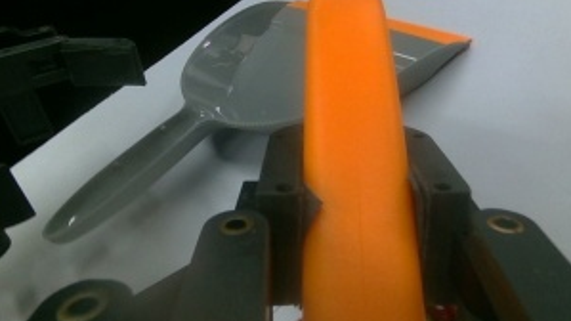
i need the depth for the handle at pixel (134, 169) I'd say 0.23 m.
